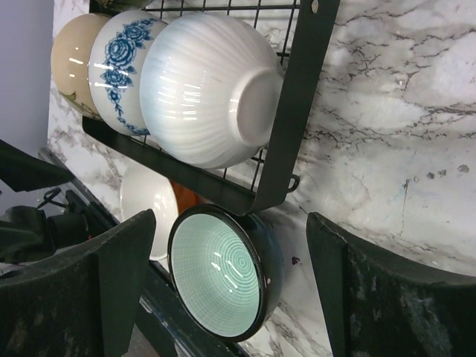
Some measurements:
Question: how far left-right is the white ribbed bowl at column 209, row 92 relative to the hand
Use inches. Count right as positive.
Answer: -0.5

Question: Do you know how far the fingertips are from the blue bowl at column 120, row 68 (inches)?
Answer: 6.6

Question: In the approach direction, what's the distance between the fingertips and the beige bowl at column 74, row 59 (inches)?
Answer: 7.4

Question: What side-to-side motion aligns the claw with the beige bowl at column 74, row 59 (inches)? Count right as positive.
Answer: -6.0

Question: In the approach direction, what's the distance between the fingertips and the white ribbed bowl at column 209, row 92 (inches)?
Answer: 3.0

